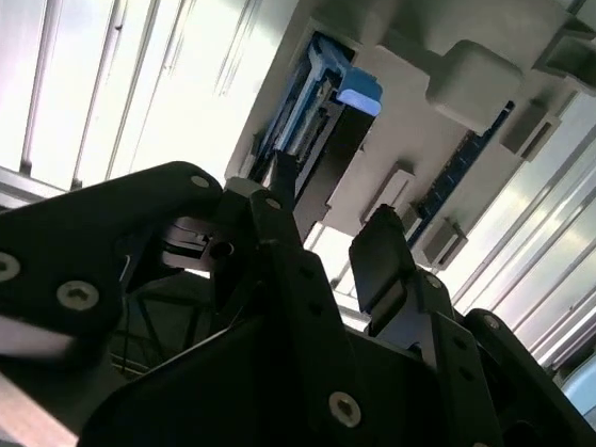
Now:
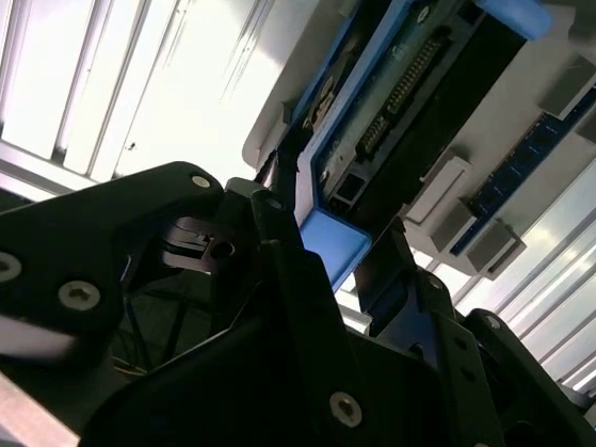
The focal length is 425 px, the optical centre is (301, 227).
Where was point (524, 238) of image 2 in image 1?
[469, 234]
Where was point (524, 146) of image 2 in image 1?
[456, 158]
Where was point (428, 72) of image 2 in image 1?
[315, 136]
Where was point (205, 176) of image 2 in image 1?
on the gripper
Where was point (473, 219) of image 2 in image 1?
[419, 220]
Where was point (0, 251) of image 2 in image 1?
on the gripper
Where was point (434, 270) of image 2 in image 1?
hidden
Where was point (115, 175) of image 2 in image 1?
hidden
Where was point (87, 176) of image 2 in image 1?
hidden
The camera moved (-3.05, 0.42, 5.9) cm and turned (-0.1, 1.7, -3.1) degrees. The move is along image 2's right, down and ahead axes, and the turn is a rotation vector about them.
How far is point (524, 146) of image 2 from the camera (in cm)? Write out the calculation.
In image 1: (456, 158)
Lens distortion: small
Without the rotation = (456, 158) rotated by (0.1, -1.7, 3.1) degrees = (445, 166)
Shift in x = 445 - 524 = -79 px
Pixels from centre = 445 - 301 = 144 px
Depth = (focal length * move right - pixels from centre * move ahead) / shift = (425 * (-3.05) - 144 * 5.9) / (-79) = (-1296.25 - 849.6) / (-79) = -2145.85 / (-79) = 27.2 cm
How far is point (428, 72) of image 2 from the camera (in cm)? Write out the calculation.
In image 1: (315, 136)
Lens distortion: small
Without the rotation = (315, 136) rotated by (0.1, -1.7, 3.1) degrees = (307, 136)
Shift in x = 307 - 428 = -121 px
Pixels from centre = 307 - 301 = 6 px
Depth = (focal length * move right - pixels from centre * move ahead) / shift = (425 * (-3.05) - 6 * 5.9) / (-121) = (-1296.25 - 35.4) / (-121) = -1331.65 / (-121) = 11.0 cm
